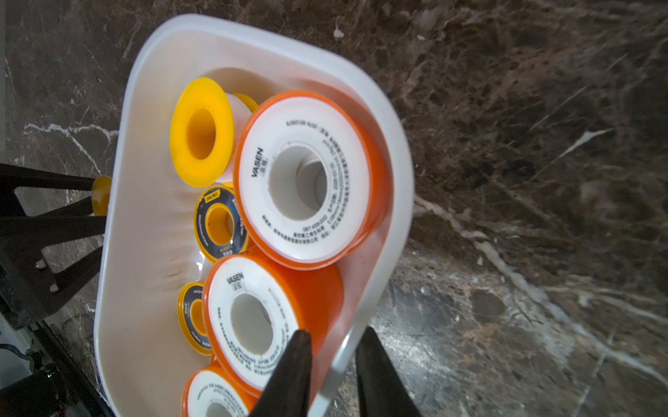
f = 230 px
<question>How must the orange-rimmed roll at (297, 216) translate in the camera frame (left/right, up/down, forward/back) to arrive where the white storage box at (142, 362) is?</question>
<answer>left 13.4 cm, then down 11.1 cm, then forward 7.7 cm</answer>
<question>To reach the white storage box at (142, 362), which vertical direction in the picture must the plain yellow spool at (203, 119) travel?</question>
<answer>down</answer>
<question>As the frame is displayed, does the plain yellow spool sit down or up from the sealing tape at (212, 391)?</question>
<answer>up</answer>
